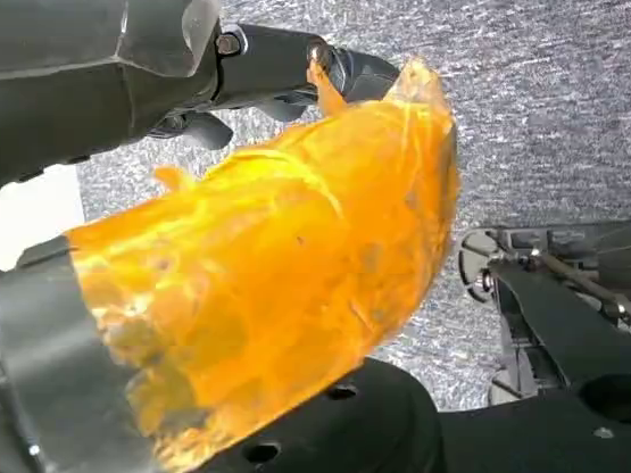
Please determine whether pixel column 458, row 381 is closer to the camera than pixel column 608, row 162. Answer yes or no.
Answer: no
So how far away from us is pixel column 523, row 57 in this picture, in centimeters?
Answer: 51.9 cm
Pixel column 436, row 33 is how far from the camera, in centimeters?
Answer: 56.9 cm
For this image, determine the depth of pixel column 615, row 413. Use centimeters.
Answer: 21.0 cm
